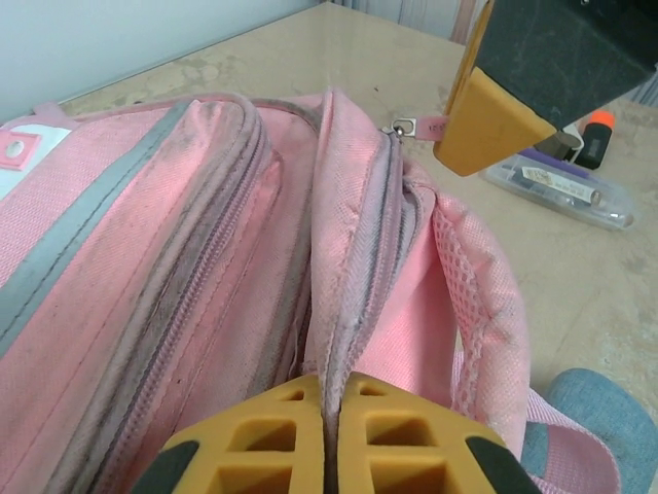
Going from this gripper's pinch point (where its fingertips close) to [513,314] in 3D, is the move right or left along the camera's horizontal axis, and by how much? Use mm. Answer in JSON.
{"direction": "right", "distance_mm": 48}

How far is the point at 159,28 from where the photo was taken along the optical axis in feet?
1.941

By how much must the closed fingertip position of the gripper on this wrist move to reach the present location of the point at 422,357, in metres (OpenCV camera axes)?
(0.027, -0.001, 0.029)

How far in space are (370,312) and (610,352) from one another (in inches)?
10.99

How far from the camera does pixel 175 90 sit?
0.494m

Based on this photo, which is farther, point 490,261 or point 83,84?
point 83,84

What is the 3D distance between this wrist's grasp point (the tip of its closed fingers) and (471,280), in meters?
0.052

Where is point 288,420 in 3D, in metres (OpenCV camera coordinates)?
(-0.007, 0.031, 0.071)

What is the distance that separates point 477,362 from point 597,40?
102 mm

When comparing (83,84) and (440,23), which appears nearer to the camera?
(83,84)

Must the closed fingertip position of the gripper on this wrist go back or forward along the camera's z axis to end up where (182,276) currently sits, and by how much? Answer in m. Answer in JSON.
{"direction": "forward", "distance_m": 0.039}

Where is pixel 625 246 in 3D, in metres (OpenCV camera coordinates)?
(0.266, -0.001, 0.354)

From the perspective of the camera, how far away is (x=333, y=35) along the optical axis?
638mm

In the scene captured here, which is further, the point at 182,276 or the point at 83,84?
the point at 83,84

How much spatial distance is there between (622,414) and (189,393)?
0.760 feet

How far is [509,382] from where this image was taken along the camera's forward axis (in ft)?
0.324

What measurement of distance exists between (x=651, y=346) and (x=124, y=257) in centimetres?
34.6

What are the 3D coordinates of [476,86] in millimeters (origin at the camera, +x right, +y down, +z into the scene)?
(49, -52, 131)

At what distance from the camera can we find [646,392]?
0.265 metres

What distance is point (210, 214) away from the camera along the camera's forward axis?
14.3 centimetres

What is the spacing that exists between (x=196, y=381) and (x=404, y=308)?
0.069 meters

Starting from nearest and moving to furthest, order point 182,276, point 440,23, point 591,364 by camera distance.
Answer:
point 182,276, point 591,364, point 440,23

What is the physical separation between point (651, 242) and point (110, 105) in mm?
574

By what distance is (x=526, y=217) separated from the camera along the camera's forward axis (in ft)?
1.224

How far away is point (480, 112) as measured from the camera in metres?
0.135

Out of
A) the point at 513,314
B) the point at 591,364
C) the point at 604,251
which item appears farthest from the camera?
the point at 604,251

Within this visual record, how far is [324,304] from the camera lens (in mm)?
88
